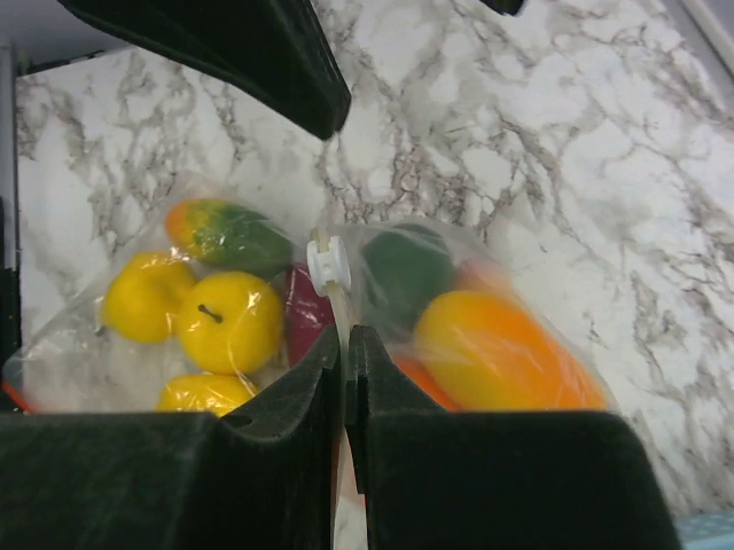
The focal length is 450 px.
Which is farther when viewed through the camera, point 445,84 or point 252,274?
point 445,84

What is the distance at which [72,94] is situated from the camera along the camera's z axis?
485 millimetres

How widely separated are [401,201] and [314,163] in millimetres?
94

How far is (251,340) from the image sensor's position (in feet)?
1.069

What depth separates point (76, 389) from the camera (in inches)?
15.10

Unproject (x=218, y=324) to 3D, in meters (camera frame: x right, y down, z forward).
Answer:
(-0.108, 0.034, 0.322)

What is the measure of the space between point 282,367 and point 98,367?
0.171 m

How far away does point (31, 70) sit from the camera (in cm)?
51.7

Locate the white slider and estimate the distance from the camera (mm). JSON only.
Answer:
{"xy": [328, 264], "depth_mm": 143}

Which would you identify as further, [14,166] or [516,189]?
[14,166]

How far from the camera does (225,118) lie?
0.463 meters

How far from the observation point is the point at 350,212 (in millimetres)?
422

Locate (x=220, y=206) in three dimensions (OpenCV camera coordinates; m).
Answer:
(-0.119, -0.056, 0.362)

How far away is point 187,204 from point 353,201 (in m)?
0.146

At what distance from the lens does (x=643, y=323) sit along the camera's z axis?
1.229 ft

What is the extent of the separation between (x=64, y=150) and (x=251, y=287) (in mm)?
295

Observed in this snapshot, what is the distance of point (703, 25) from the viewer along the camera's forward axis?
1.542 feet

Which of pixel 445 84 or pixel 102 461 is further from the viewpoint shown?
pixel 445 84
